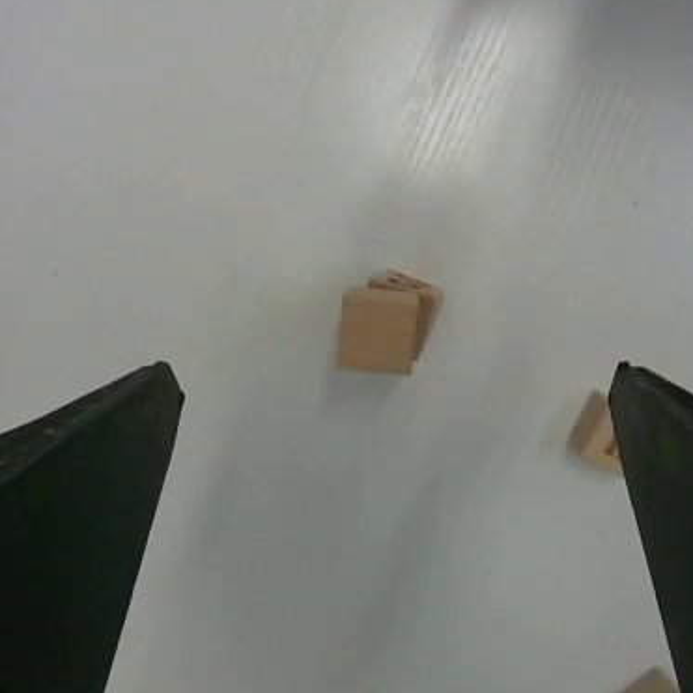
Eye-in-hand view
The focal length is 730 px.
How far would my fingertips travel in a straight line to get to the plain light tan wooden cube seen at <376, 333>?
136 mm.

